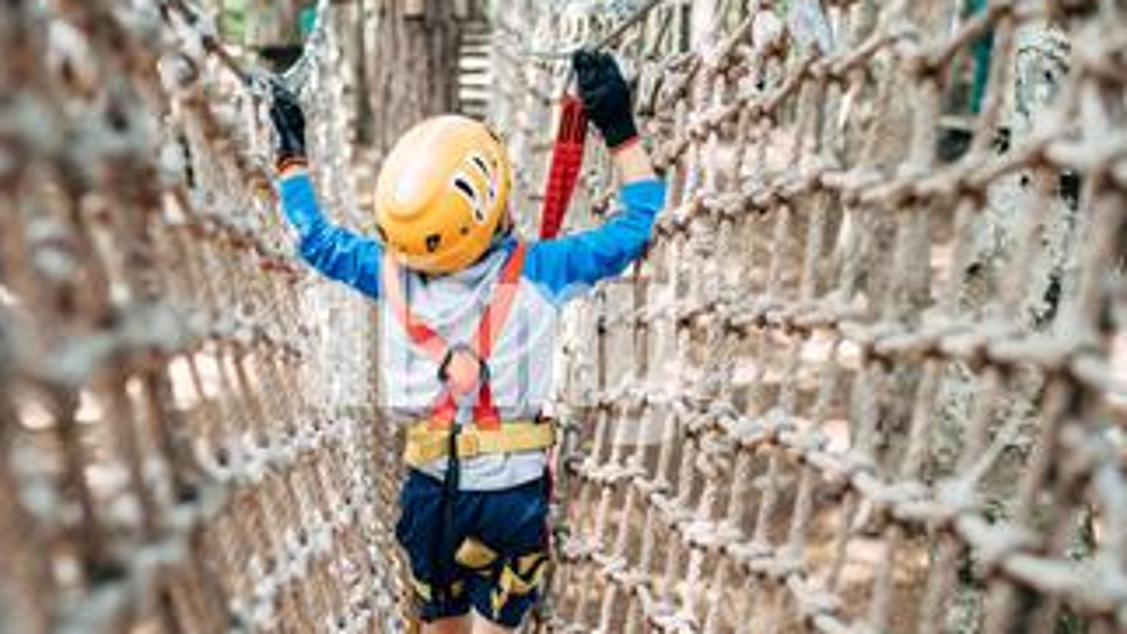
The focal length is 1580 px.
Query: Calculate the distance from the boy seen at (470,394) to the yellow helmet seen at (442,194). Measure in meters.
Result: 0.35 m
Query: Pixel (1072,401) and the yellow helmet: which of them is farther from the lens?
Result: the yellow helmet
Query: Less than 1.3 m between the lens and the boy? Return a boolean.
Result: false
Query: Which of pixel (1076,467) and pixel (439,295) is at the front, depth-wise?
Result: pixel (1076,467)
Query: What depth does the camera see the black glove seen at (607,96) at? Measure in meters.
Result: 2.52 m
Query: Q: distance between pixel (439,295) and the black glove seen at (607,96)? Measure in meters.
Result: 0.42 m
